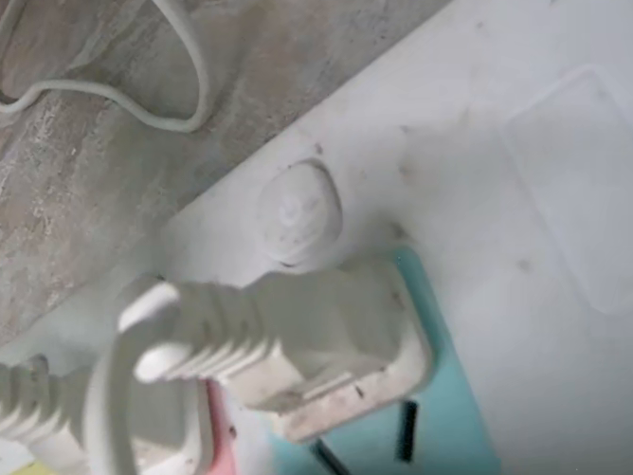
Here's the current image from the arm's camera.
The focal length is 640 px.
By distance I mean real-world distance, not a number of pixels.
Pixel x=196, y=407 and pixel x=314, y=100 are 8 centimetres apart.
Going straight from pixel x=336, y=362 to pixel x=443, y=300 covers 2 centimetres.
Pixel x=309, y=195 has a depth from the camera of 12 centimetres.
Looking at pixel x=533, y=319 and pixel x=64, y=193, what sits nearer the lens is pixel x=533, y=319.
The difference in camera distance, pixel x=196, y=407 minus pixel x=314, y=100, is -5 centimetres.
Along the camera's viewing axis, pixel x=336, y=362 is 10 centimetres out.
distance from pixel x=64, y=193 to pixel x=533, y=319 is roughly 18 centimetres
